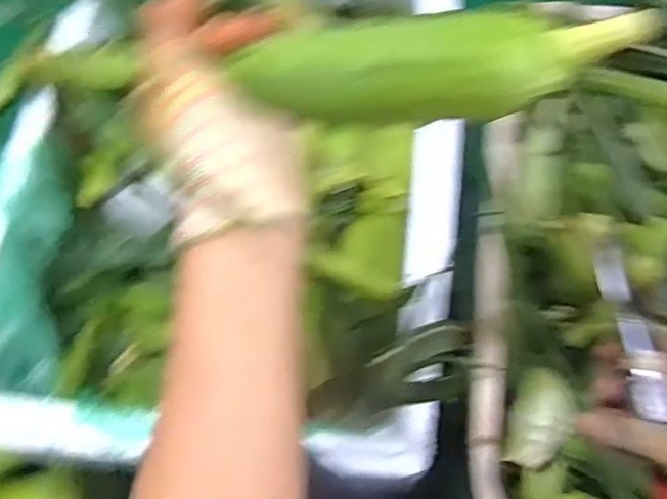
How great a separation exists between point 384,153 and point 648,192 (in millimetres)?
282

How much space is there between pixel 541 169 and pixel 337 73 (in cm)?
33.4

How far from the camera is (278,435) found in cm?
30.1

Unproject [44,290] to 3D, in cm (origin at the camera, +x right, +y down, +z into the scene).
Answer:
(-30.6, 4.3, 67.7)

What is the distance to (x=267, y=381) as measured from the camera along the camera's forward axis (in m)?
0.30

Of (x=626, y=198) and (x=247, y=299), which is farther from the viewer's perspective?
(x=626, y=198)

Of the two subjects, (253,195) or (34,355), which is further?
(34,355)

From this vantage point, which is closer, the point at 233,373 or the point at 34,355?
the point at 233,373

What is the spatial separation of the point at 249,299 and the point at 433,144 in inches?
14.30

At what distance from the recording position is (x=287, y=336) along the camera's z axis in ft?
1.02

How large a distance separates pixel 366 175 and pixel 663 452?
0.42m

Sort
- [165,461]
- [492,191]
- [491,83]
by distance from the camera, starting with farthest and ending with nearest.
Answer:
[492,191], [491,83], [165,461]

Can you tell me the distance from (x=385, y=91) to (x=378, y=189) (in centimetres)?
35.5

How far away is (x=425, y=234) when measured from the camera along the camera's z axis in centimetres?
57.1

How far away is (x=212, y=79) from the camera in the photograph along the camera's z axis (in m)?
0.31

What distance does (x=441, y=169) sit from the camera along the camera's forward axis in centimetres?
60.4

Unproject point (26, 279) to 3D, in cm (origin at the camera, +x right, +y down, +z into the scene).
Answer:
(-30.0, 2.9, 62.5)

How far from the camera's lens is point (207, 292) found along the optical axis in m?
0.29

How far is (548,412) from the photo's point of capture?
0.57 meters

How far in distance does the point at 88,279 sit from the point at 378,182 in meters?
0.34

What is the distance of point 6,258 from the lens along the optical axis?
61.4 centimetres

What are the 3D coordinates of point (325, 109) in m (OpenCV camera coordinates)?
(-0.004, -0.073, 0.319)

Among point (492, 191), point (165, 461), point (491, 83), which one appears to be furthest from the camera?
point (492, 191)
